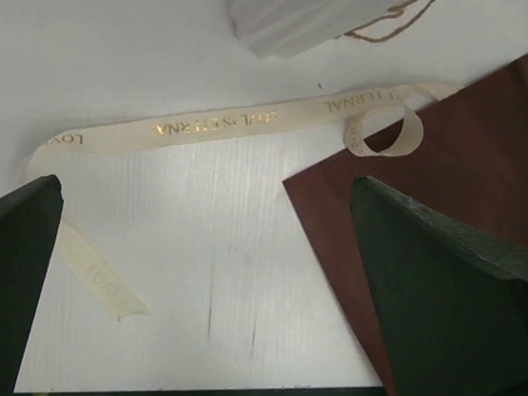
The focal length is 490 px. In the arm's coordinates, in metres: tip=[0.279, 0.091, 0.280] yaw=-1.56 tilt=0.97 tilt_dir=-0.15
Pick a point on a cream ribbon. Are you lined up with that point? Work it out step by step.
Cream ribbon: pixel (352, 108)
Spot straight below the gripper: (136, 172)
Offset right in the image ≈ 0.193 m
Offset up in the image ≈ 0.057 m
Image right, in the arm's axes = (cos(yaw), sin(yaw)) = (cos(-1.56), sin(-1.56)) = (0.011, -1.000)
Image up, in the arm's axes = (-sin(yaw), cos(yaw)) = (1.000, 0.011)
Move = offset right × image right + offset up × image up = 0.193 × (0.011, -1.000) + 0.057 × (1.000, 0.011) = (0.059, -0.192) m
New position = tip + move = (0.279, 0.091) + (0.059, -0.192) = (0.338, -0.101) m
Distance to move = √(0.059² + (-0.192)²) = 0.201 m
Lined up (within 0.02 m)? 0.201 ≥ 0.02, so no
